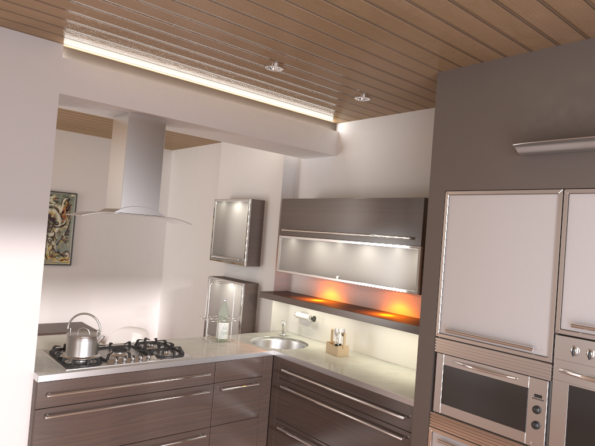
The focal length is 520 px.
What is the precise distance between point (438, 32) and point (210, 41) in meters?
1.12

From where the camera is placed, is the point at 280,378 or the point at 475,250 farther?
the point at 280,378

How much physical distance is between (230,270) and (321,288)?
1143mm

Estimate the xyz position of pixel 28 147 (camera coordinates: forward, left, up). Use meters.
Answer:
(2.74, 1.43, 0.40)

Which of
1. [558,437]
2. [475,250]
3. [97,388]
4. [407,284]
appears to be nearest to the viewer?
[558,437]

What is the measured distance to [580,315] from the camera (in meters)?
2.18

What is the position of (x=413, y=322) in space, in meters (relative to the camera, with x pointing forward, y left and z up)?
(3.28, -0.74, -0.64)

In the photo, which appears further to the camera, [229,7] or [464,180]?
[464,180]

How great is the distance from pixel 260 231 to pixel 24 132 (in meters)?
2.29

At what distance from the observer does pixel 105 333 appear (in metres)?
5.99

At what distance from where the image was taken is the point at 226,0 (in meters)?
2.14

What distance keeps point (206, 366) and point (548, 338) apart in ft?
6.86

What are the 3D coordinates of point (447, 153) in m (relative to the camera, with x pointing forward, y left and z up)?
(2.73, -0.79, 0.37)

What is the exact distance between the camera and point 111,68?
3.04 metres

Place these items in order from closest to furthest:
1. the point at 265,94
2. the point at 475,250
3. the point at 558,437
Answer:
the point at 558,437
the point at 475,250
the point at 265,94

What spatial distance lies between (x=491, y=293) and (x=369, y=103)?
5.34 feet

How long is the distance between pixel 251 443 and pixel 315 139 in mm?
2315

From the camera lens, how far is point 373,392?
9.96 feet

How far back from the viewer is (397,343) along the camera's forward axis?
3613 millimetres

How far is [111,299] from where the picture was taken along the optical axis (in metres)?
6.02

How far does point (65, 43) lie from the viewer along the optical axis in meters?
2.81

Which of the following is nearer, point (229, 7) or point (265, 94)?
point (229, 7)

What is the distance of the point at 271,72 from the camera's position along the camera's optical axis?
9.99 feet
